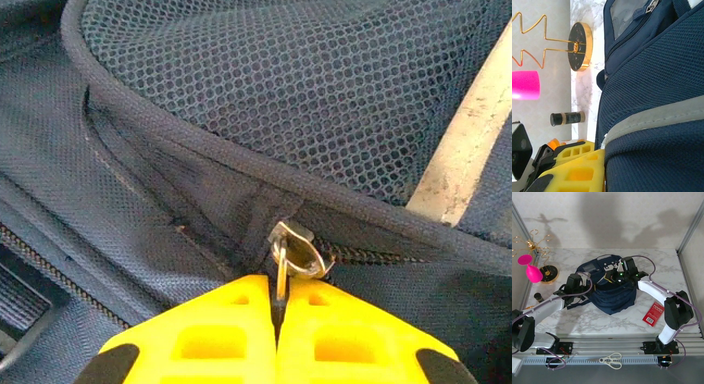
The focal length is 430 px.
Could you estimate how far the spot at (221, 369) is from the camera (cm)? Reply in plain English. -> Close to 6.1 centimeters.
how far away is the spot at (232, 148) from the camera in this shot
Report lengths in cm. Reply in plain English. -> It's about 8.3 centimeters away.
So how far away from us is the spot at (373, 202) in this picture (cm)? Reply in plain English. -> 8.0 centimeters, roughly.
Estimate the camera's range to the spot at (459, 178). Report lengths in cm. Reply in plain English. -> Its depth is about 8.1 centimeters.
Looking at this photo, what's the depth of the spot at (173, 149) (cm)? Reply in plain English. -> 9.0 centimeters, roughly.
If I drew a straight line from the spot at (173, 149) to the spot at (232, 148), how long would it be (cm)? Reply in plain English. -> 1.4 centimeters or so.
